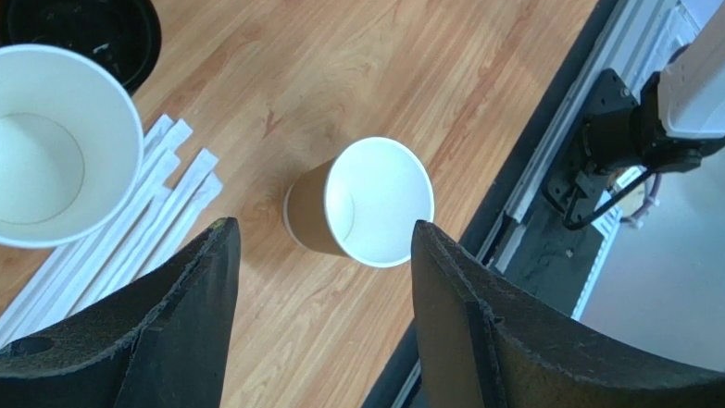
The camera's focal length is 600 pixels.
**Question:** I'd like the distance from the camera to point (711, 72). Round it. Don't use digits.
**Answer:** Forty-four centimetres.

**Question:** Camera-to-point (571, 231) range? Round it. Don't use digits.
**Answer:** Sixty-four centimetres.

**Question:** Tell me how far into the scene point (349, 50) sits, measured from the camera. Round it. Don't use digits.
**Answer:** Fifty-two centimetres.

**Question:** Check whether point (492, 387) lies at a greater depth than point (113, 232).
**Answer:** Nope.

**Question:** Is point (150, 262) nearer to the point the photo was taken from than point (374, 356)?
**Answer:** Yep.

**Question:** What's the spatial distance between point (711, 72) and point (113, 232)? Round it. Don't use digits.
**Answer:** Forty-four centimetres.

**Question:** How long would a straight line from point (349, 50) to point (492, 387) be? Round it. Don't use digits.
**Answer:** Forty-seven centimetres.

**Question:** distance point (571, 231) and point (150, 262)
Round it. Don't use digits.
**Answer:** Forty-three centimetres.

